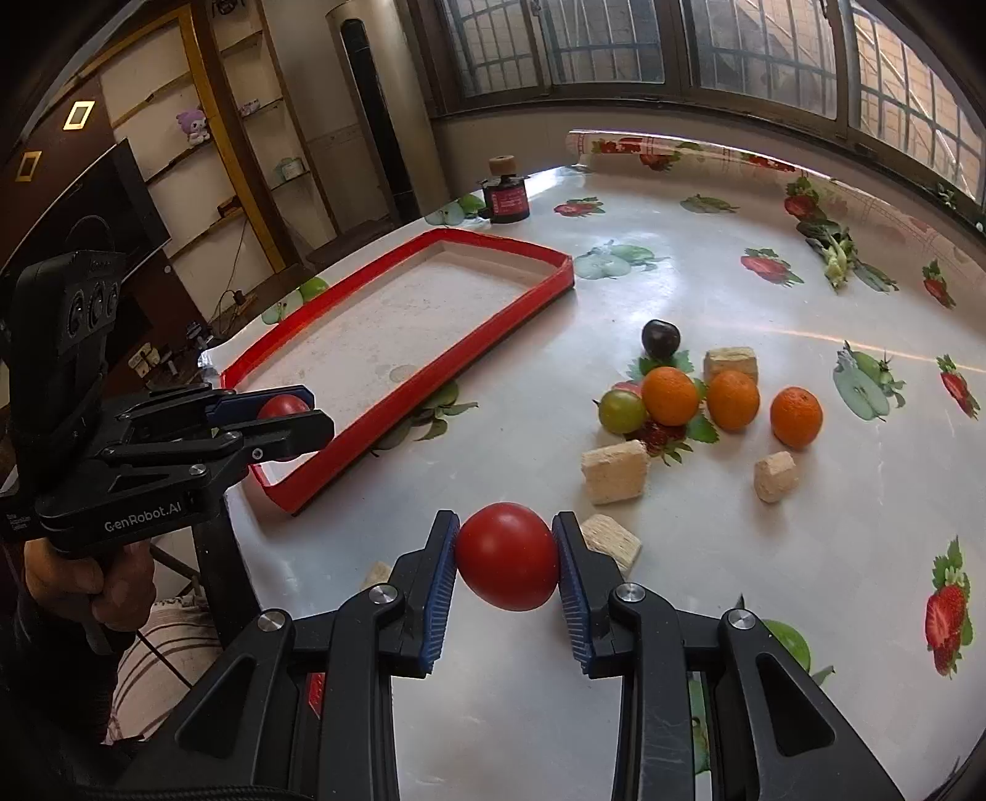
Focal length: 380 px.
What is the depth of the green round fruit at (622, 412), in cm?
22.2
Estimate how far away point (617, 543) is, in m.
0.146
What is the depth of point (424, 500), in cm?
21.2
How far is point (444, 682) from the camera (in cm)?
14.6
